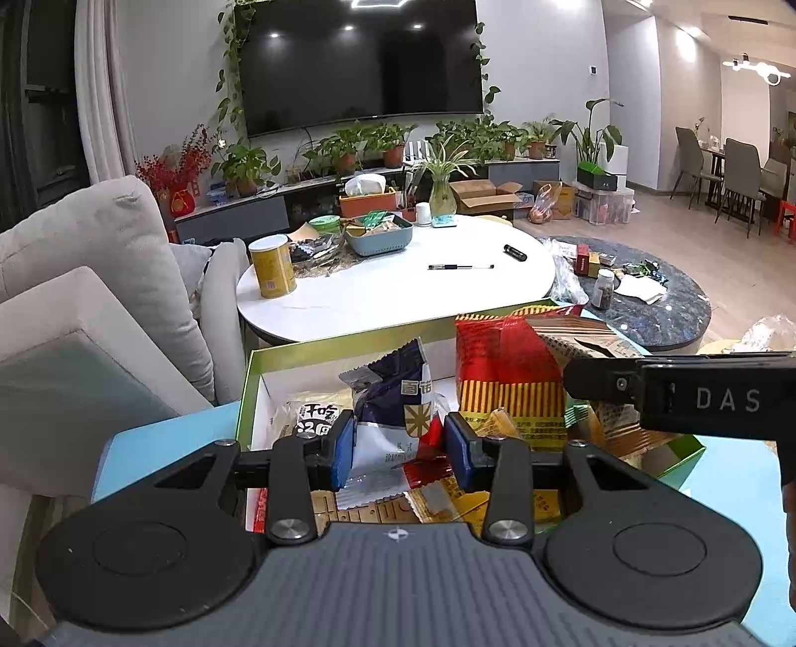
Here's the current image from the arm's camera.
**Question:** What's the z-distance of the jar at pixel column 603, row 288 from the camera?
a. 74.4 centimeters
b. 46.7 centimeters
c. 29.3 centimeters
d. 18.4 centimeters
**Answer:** a

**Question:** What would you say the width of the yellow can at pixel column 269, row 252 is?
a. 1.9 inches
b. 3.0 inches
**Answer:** b

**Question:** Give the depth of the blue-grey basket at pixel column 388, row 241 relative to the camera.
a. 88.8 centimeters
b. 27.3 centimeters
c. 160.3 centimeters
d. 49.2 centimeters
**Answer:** a

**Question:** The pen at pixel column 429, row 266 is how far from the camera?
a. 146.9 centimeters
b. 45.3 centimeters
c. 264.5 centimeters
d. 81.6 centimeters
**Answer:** d

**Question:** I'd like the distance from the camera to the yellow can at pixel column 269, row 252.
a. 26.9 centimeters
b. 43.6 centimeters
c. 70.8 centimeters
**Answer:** c

